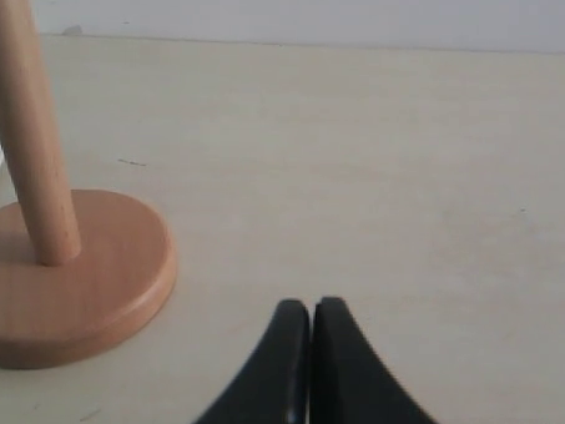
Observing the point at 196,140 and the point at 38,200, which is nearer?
the point at 38,200

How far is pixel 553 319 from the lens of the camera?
0.351m

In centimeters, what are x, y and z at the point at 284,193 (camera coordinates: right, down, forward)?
(0.2, -1.3, 44.4)

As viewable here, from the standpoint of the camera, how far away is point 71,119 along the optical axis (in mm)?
526

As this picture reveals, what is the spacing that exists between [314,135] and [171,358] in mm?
245

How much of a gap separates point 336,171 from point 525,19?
0.317 metres

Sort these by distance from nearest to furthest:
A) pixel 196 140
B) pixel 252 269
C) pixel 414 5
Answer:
pixel 252 269
pixel 196 140
pixel 414 5

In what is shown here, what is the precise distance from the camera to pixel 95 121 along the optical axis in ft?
1.713

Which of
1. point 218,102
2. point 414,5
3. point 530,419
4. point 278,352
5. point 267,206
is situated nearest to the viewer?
point 278,352

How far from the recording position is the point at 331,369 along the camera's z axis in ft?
0.299

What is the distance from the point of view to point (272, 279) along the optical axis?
374 millimetres

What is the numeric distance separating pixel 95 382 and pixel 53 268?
0.073 m

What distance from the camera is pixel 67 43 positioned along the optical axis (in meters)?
0.650

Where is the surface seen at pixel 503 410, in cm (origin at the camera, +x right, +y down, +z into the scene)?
(10.8, 9.7, 30.3)

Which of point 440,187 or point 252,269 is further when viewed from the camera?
point 440,187

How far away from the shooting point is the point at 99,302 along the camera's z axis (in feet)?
1.098

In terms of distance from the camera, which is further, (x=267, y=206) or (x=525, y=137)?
(x=525, y=137)

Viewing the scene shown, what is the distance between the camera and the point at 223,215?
1.390 ft

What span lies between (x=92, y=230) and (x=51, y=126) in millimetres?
85

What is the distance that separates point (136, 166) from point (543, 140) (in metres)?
0.334

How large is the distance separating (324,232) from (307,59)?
0.281m

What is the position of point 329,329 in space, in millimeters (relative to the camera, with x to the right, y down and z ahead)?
(8, 20, 103)

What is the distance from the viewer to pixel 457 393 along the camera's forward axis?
31.1 cm
